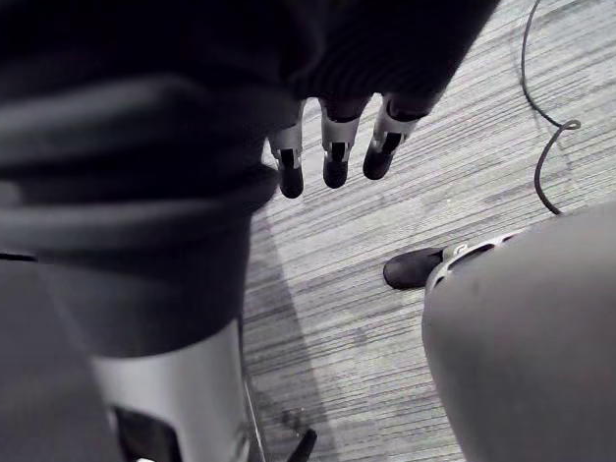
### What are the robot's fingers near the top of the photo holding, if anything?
The three fingers at the top do not appear to be holding anything.

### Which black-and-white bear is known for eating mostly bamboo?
The giant panda

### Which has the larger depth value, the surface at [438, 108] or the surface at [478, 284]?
the surface at [438, 108]

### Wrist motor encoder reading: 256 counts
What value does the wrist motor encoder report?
The wrist motor encoder reports 256 counts.

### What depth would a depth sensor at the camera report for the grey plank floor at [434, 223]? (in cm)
60.3 cm

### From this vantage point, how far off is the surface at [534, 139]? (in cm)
57.3 cm

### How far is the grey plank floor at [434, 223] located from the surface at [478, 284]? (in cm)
48.8 cm

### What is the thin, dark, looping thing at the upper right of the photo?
A cable or cord

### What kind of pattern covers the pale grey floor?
Thin streaky lines

